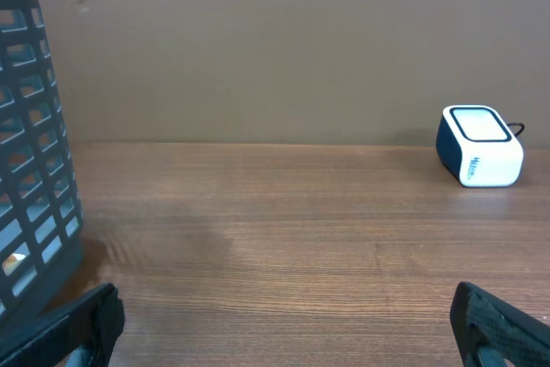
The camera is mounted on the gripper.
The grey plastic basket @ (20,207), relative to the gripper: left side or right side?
left

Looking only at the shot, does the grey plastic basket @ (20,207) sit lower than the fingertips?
no

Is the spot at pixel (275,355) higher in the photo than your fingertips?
no

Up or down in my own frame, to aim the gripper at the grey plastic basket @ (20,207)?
down

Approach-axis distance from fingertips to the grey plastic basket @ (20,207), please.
13.2 centimeters

